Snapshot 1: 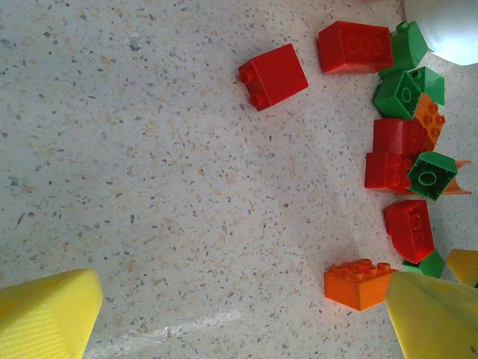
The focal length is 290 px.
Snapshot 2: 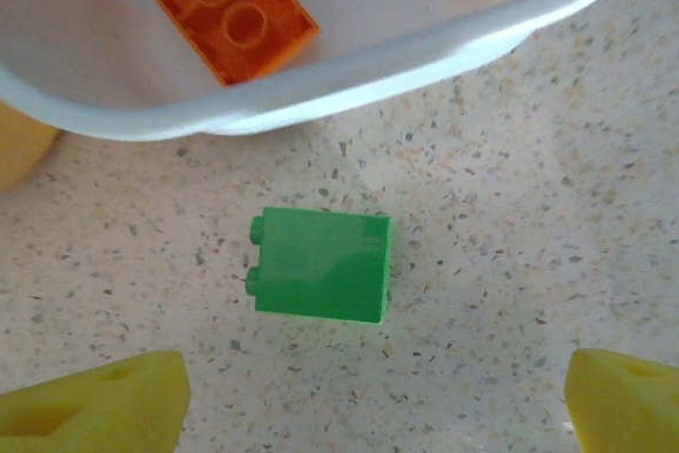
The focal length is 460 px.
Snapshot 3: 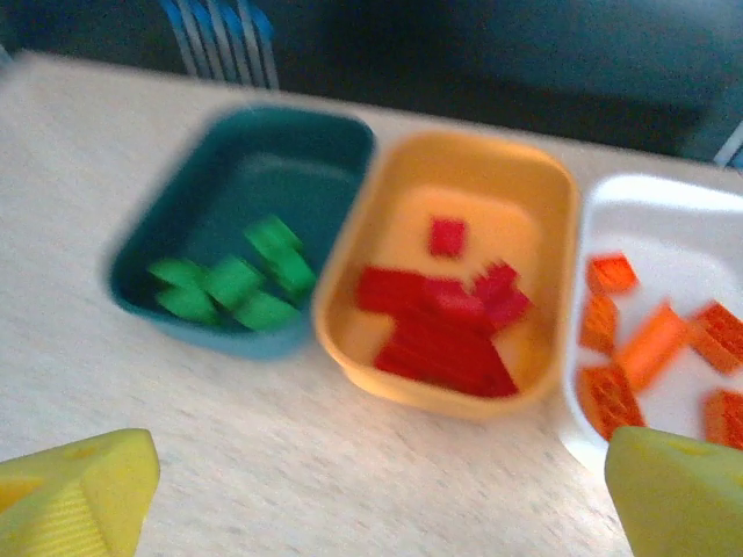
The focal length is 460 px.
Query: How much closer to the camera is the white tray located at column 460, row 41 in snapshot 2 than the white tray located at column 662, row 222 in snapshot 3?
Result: 291 millimeters.
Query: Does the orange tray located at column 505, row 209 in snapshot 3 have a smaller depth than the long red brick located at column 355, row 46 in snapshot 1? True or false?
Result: False.
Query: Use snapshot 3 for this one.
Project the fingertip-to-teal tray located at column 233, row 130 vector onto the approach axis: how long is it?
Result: Approx. 389 millimeters.
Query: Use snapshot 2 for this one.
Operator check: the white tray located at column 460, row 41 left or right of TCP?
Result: Right.
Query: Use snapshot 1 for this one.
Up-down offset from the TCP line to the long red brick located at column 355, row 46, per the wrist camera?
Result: Up 63 millimeters.
